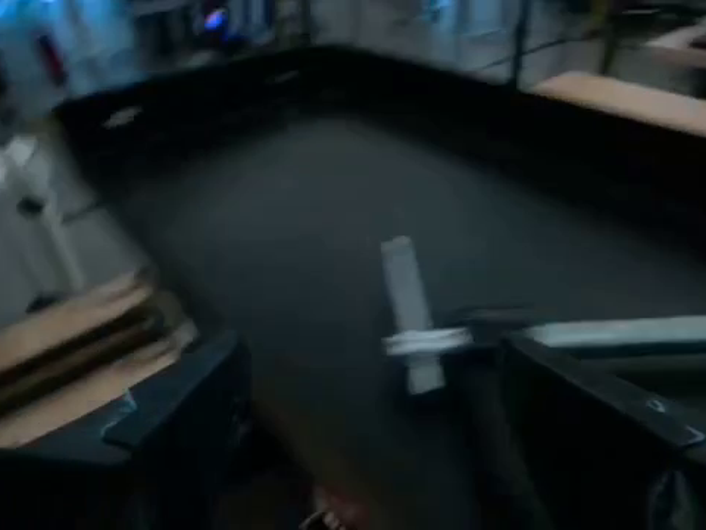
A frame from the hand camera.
Need depth of the surface at <665, 468> from the camera. Measure in inches. Answer: 2.4 inches.
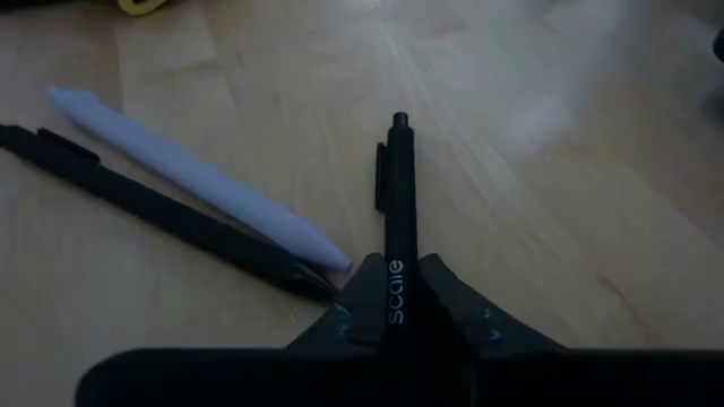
Need depth of the surface at <154, 381> from the camera. Measure in inches. Answer: 1.4 inches.
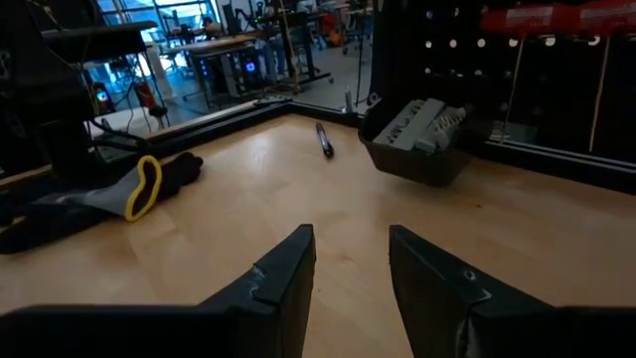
Need depth of the surface at <276, 263> from the camera. Measure in inches. Answer: 3.0 inches.
